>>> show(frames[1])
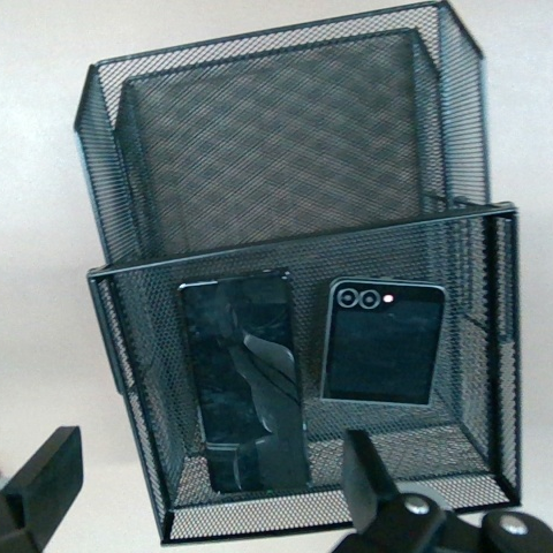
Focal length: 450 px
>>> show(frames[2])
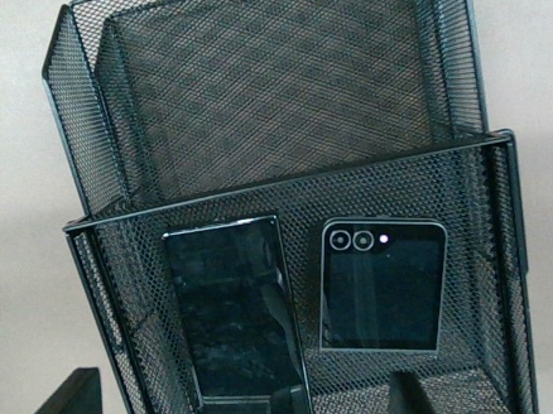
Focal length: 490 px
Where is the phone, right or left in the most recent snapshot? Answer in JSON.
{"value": "right"}

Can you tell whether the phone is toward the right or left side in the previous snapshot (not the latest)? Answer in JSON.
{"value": "right"}

